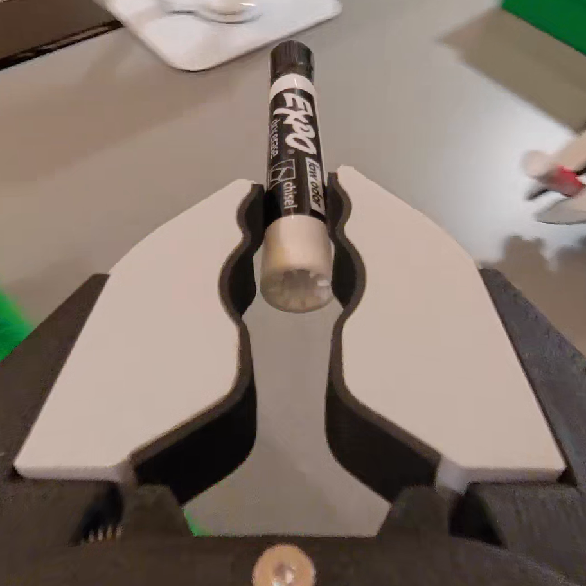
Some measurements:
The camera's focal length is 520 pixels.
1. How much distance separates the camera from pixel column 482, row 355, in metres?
0.081
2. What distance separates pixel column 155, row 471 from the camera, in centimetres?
6.9
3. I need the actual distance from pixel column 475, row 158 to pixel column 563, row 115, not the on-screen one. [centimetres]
13.2
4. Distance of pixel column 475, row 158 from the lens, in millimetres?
475
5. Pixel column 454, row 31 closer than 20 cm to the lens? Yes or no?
No
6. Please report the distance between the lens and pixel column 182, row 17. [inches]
21.2
